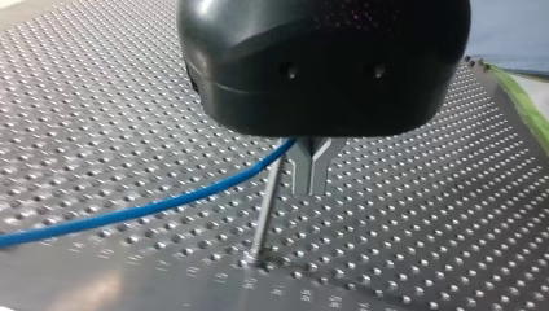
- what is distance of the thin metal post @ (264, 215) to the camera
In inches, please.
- 10.3 inches.
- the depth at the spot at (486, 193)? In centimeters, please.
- 40.9 centimeters.
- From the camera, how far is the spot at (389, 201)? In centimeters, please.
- 37.0 centimeters.
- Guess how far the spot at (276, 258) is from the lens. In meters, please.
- 0.290 meters.
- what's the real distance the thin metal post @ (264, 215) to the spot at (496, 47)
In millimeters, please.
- 823 millimeters.
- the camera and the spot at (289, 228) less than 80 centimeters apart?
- Yep.
